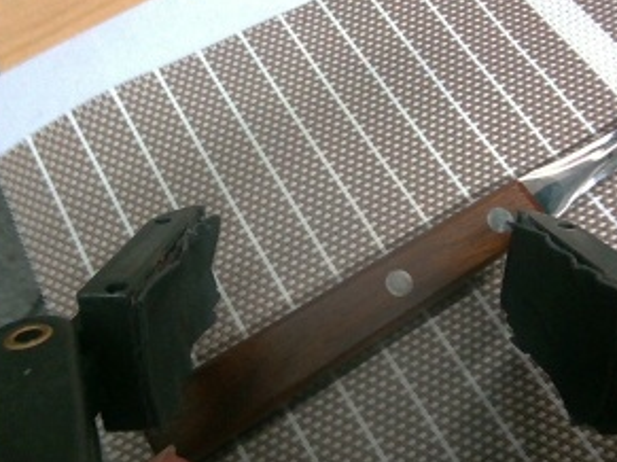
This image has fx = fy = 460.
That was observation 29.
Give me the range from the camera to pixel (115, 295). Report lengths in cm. 6.5cm
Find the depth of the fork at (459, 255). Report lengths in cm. 10.1cm
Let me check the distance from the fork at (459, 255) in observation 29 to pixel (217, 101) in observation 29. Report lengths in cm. 7.5cm
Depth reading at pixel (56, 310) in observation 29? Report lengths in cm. 11.1cm
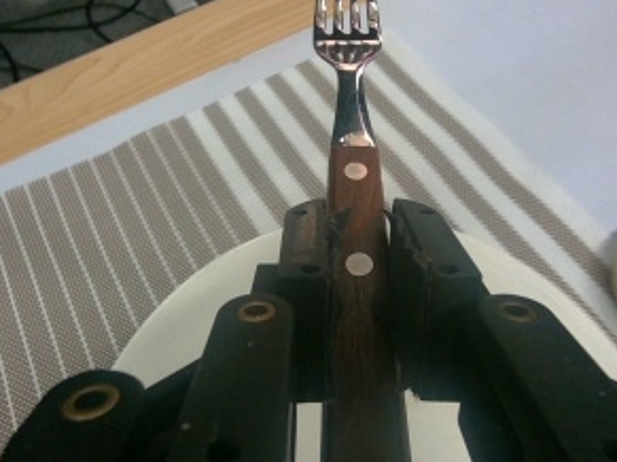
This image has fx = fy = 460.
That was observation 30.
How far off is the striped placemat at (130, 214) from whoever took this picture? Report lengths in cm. 25.9cm
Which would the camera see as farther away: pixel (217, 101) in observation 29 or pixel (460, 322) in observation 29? pixel (217, 101) in observation 29
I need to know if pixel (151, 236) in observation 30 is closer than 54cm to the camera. yes
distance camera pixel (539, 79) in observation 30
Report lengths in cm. 28.4cm
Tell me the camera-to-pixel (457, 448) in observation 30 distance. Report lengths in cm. 18.5cm
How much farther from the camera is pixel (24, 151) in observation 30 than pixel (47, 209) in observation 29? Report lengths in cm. 19.6cm
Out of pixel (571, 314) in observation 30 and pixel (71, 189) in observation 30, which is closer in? pixel (571, 314) in observation 30
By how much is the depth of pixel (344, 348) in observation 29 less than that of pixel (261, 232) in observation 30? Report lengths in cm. 15.0cm
